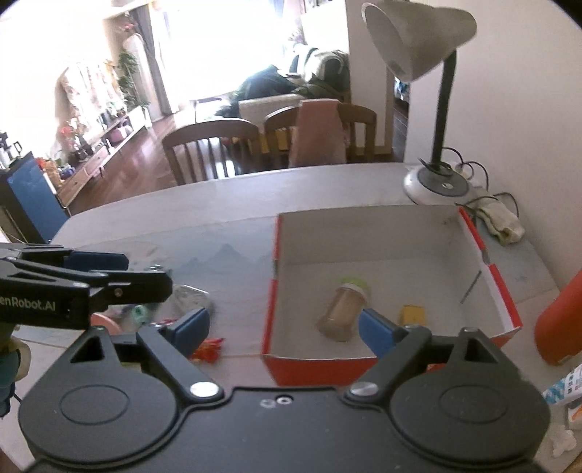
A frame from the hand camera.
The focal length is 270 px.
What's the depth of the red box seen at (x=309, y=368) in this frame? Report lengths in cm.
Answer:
Its depth is about 23 centimeters.
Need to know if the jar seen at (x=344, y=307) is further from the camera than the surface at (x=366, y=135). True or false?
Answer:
false
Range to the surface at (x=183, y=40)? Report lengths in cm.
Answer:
I'd say 319 centimeters.
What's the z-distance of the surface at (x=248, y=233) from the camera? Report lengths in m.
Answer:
0.50 meters, roughly.
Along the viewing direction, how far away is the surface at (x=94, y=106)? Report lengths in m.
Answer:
Roughly 2.53 meters.
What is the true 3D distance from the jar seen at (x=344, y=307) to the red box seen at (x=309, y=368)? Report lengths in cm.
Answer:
My estimate is 11 centimeters.
